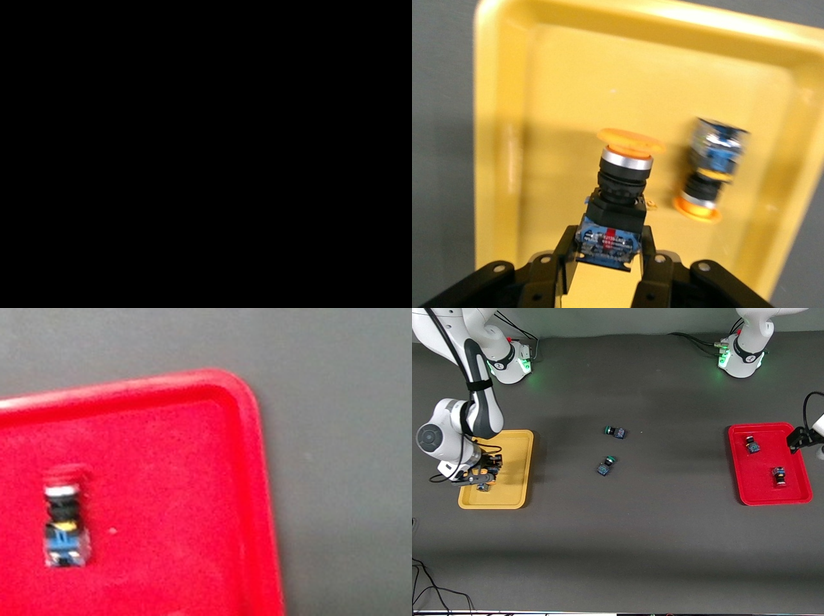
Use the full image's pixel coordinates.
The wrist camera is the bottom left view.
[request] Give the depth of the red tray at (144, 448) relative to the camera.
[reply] 49.4 centimeters
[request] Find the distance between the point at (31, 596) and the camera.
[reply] 50.7 centimeters
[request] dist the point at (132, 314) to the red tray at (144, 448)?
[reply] 11.2 centimeters
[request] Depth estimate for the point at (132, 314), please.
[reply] 48.3 centimeters
